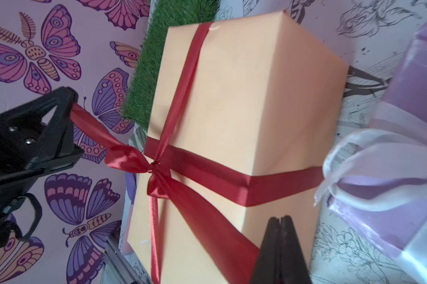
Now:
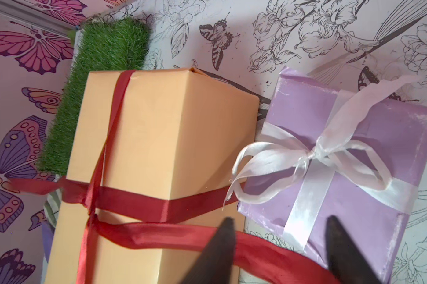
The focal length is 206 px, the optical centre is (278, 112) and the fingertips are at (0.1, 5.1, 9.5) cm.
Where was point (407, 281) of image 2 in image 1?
out of view
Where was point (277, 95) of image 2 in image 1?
[410, 66]
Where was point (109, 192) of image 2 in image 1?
[183, 154]
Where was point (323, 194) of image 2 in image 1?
out of view
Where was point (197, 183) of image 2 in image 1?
[280, 160]
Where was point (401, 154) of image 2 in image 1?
out of view
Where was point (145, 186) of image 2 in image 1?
[223, 153]
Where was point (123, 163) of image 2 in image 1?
[198, 124]
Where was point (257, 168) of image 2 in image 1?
[371, 165]
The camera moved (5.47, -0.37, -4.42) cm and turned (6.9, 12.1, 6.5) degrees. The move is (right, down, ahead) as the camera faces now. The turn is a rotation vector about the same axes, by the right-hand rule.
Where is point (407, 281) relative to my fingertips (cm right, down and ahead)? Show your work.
Match in image 1: out of view, so can't triangulate
Estimated depth: about 20.0 cm
Right of the camera: about 12.5 cm
Down from the camera: about 15.4 cm
Offset = (right, down, depth) - fingertips = (12.5, 15.4, 20.0) - (0.1, 5.1, 9.5) = (12.4, 10.3, 10.5) cm
Is that point where the fingertips would close? no
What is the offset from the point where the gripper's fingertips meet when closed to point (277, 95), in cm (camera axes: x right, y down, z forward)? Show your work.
Match in image 1: (410, 66)
Lens distortion: small
Corrected for the turn = (410, 66) rotated by (-6.9, -12.1, -6.5) degrees = (349, 84)
Disparity in x = 349 - 277 = 72 px
Pixels from centre = 349 - 278 = 71 px
Depth = (focal length * move right - pixels from centre * move ahead) / disparity = (206 * 5.47 - 71 * (-4.42)) / 72 = (1126.82 - (-313.82)) / 72 = 1440.64 / 72 = 20.0 cm
Right of the camera: about -0.1 cm
Down from the camera: about -1.5 cm
Offset = (right, down, depth) - fingertips = (-0.1, -1.5, 20.0) - (0.1, 5.1, 9.5) = (-0.2, -6.6, 10.5) cm
Is that point where the fingertips would close? no
